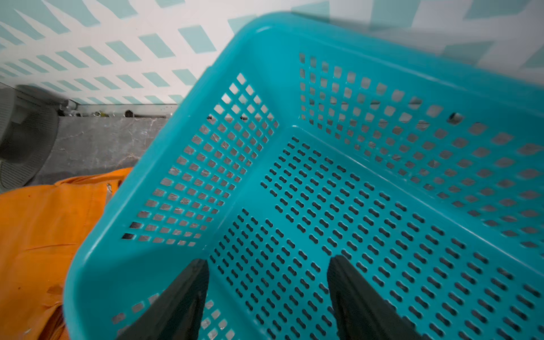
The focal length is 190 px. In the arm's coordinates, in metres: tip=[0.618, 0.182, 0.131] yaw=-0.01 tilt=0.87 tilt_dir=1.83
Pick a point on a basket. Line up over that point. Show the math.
Basket: at (323, 206)
Where the gripper would land: (301, 259)
Gap right in the picture: about 0.026 m
Gap up in the picture: about 0.048 m
Picture right, in the arm's axes = (cos(yaw), sin(yaw)) = (cos(-0.01), sin(-0.01)) = (1.000, -0.010)
Picture up, in the arm's axes = (-sin(yaw), cos(yaw)) = (0.010, 1.000)
Move = gap right * picture right + gap up * picture up = 0.026 * (1.000, -0.010) + 0.048 * (0.010, 1.000) = (0.026, 0.048) m
New position = tip + move = (0.618, 0.182) + (0.026, 0.048) = (0.644, 0.230) m
Distance to move = sqrt(0.026^2 + 0.048^2) = 0.055 m
Already lined up (within 0.02 m)? 0.055 >= 0.02, so no
